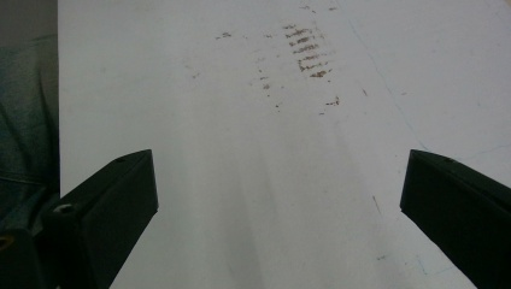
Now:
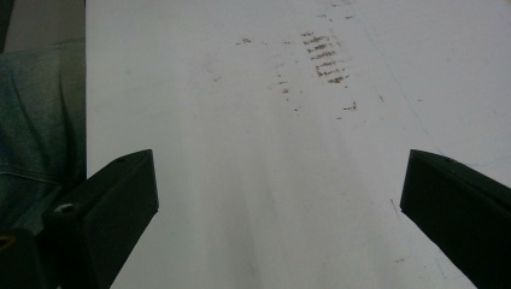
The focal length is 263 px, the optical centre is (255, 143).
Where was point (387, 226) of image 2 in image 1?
[368, 224]
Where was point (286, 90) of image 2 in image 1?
[267, 86]
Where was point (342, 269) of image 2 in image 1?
[322, 268]
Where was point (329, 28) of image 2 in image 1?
[312, 20]
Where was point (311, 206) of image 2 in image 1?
[291, 205]
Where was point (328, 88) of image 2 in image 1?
[310, 83]
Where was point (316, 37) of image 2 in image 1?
[298, 30]
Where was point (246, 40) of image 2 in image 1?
[226, 34]
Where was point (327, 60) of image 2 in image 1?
[309, 54]
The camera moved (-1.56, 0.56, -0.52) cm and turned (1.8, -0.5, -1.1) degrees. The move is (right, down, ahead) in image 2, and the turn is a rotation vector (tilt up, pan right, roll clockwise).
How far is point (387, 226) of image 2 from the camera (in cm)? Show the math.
Match in image 1: (368, 224)
Lens distortion: small
With the camera's turn undone = (368, 224) rotated by (-1.8, 0.5, 1.1) degrees = (370, 236)
Shift in x = 370 - 387 = -17 px
Pixels from centre = 370 - 255 = 115 px
Depth = (focal length × move right - pixels from centre × move ahead) / shift = (263 × (-1.56) - 115 × (-0.52)) / (-17) = (-410.28 - (-59.8)) / (-17) = -350.48 / (-17) = 20.6 cm
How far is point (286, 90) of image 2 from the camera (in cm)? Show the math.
Match in image 1: (267, 86)
Lens distortion: small
With the camera's turn undone = (267, 86) rotated by (-1.8, 0.5, 1.1) degrees = (270, 95)
Shift in x = 270 - 286 = -16 px
Pixels from centre = 270 - 255 = 15 px
Depth = (focal length × move right - pixels from centre × move ahead) / shift = (263 × (-1.56) - 15 × (-0.52)) / (-16) = (-410.28 - (-7.8)) / (-16) = -402.48 / (-16) = 25.2 cm
